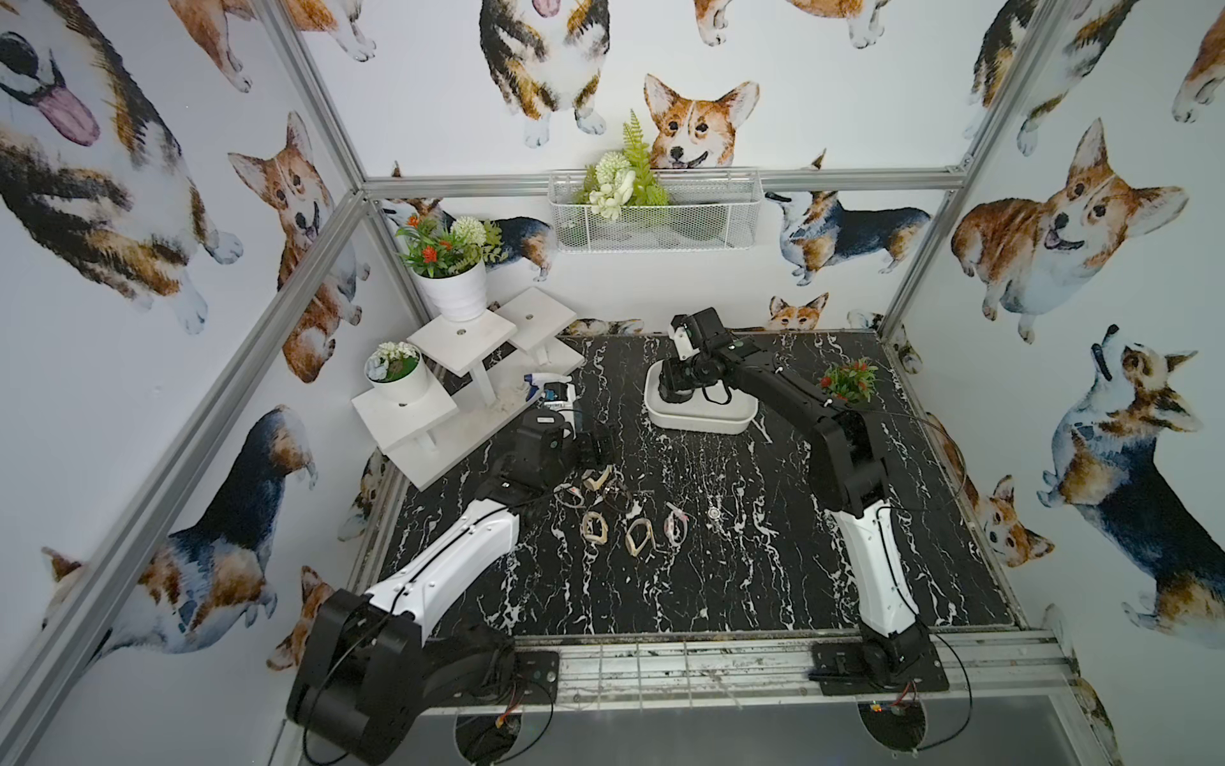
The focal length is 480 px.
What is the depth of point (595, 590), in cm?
84.5
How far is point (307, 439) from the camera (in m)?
0.790
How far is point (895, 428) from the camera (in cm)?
106.2
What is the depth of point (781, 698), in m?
0.740
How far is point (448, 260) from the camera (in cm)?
86.0
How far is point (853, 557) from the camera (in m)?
0.657
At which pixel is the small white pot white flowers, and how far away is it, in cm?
(397, 371), 85.9 cm
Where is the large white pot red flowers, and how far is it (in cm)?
(448, 263), 86.1 cm
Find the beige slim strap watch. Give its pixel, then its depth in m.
(635, 549), 0.859 m
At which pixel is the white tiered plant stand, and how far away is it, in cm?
(487, 361), 119.2 cm
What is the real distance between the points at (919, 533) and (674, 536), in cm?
46.8
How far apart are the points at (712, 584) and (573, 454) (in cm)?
35.6
